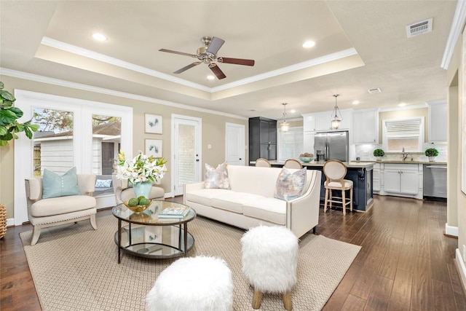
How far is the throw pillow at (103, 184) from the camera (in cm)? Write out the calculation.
Opposite edges: (95, 183), (111, 183)
True span ≈ 32.9 cm
Span in the image = 111 - 95 = 16 px
Focal length ≈ 220 px
Depth = focal length · true span / span in the image = 220 · 32.9 / 16 = 452.4 cm
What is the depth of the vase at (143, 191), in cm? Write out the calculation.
Opposite edges: (132, 186), (152, 186)
True span ≈ 24.0 cm
Span in the image = 152 - 132 = 20 px
Depth = focal length · true span / span in the image = 220 · 24.0 / 20 = 264.0 cm
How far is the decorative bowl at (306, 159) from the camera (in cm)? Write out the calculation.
Opposite edges: (299, 159), (313, 159)
True span ≈ 31.4 cm
Span in the image = 313 - 299 = 14 px
Depth = focal length · true span / span in the image = 220 · 31.4 / 14 = 493.4 cm
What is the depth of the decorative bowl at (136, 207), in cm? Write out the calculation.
Opposite edges: (123, 203), (152, 201)
True span ≈ 32.3 cm
Span in the image = √((152 - 123)² + (203 - 201)²) = 29 px
Depth = focal length · true span / span in the image = 220 · 32.3 / 29 = 245.0 cm
